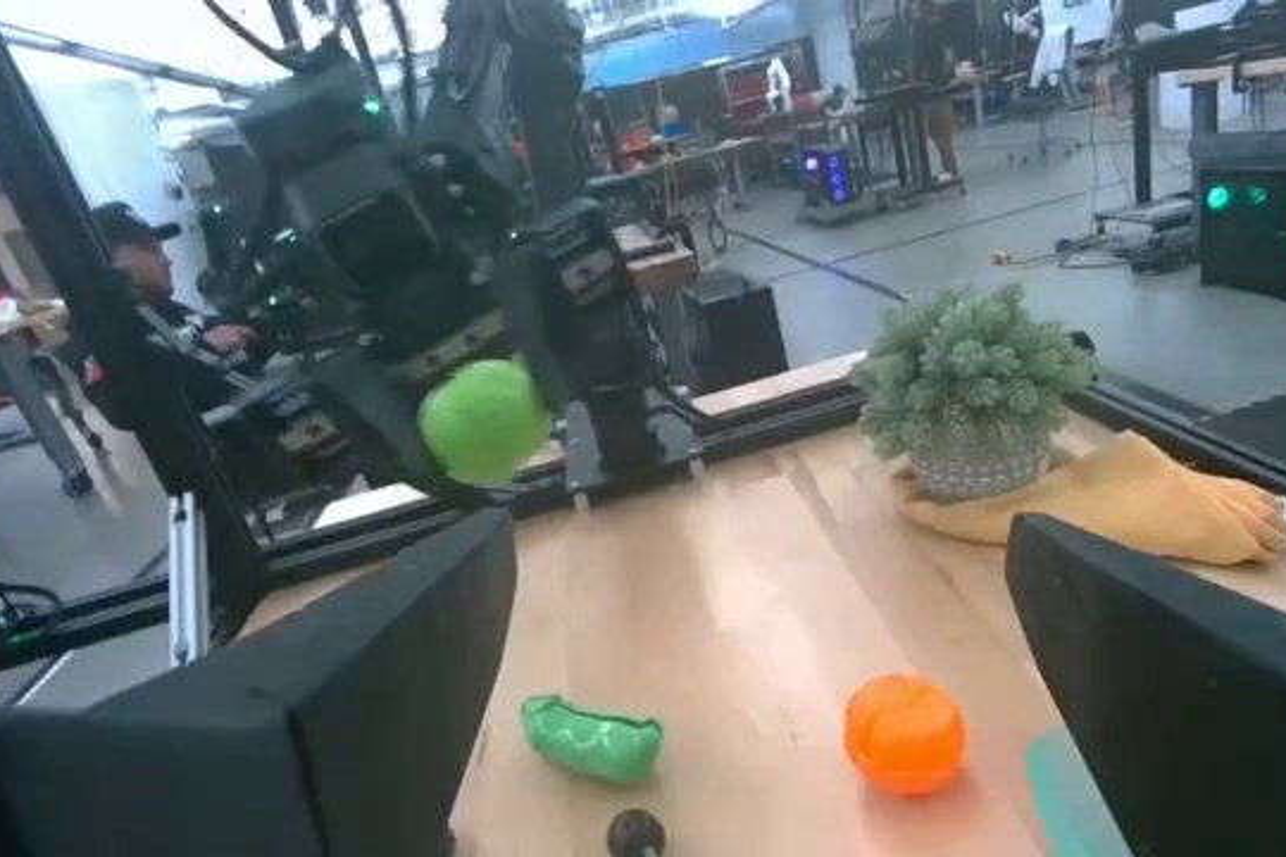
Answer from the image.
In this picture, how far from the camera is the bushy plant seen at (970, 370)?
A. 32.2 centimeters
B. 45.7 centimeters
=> B
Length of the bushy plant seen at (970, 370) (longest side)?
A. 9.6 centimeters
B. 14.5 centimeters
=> B
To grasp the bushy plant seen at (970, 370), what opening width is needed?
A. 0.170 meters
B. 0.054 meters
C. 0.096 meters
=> C
